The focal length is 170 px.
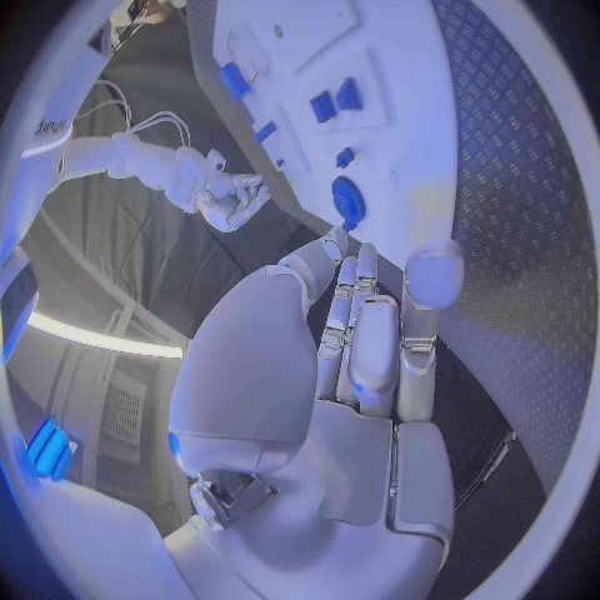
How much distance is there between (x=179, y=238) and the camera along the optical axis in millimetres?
989

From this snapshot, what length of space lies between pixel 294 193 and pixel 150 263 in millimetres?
1202

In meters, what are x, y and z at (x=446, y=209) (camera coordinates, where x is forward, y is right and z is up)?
(0.106, 0.122, 0.062)

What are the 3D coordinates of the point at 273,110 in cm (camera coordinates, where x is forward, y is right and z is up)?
(20.2, -4.7, 24.0)

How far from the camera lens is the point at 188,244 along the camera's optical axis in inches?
40.90

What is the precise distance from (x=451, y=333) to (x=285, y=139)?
0.37 m

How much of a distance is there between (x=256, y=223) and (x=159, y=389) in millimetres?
2010

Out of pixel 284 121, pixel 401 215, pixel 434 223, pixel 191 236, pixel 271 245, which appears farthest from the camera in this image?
pixel 271 245

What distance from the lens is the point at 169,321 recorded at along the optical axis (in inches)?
46.32

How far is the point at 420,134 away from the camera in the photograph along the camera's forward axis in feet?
0.28

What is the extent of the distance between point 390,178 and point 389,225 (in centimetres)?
5.9

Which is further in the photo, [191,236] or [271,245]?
[271,245]

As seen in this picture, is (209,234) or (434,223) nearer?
(434,223)

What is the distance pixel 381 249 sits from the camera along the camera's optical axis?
239 mm

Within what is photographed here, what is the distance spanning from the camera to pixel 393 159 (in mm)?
122

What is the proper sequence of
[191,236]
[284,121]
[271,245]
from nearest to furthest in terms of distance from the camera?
[284,121] → [191,236] → [271,245]

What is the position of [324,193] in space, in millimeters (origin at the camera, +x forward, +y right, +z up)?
(279, 38, 154)

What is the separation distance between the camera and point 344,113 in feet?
0.40

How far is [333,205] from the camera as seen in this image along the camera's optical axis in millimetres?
281

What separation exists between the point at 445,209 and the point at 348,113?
11.1cm

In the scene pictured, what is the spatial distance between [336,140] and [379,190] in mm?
68

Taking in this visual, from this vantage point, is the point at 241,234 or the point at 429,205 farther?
the point at 241,234

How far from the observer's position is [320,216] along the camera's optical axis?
1.198ft
